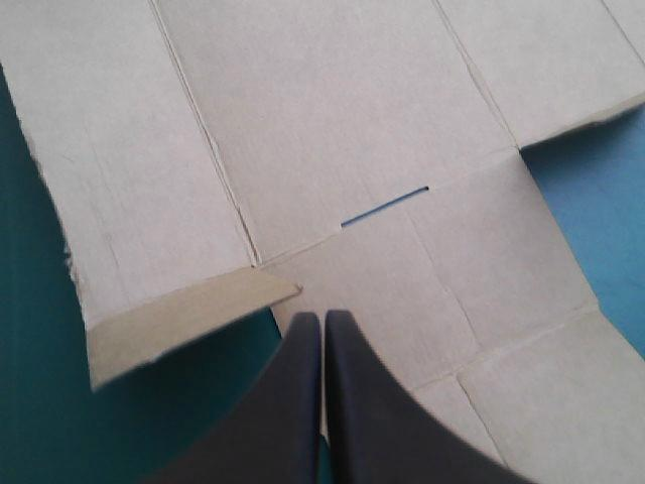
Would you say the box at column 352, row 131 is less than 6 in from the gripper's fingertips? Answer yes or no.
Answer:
No
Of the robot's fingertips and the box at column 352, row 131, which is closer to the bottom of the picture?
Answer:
The robot's fingertips
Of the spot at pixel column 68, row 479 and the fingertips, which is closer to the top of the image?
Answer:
The fingertips
